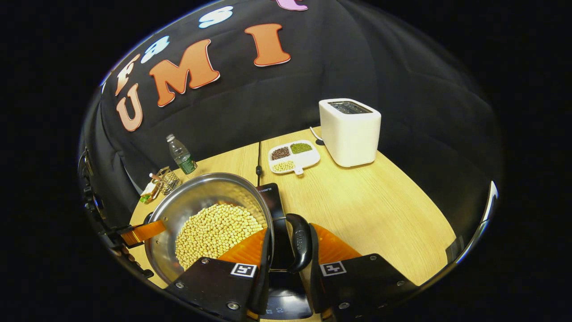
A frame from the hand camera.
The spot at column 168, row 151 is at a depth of 26.4 in.
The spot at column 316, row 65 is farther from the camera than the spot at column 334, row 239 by 16.7 in.
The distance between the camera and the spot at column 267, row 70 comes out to 20.7 in.
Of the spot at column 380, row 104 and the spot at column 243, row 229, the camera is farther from the spot at column 380, row 104.
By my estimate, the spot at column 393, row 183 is 11.0 in from the camera.
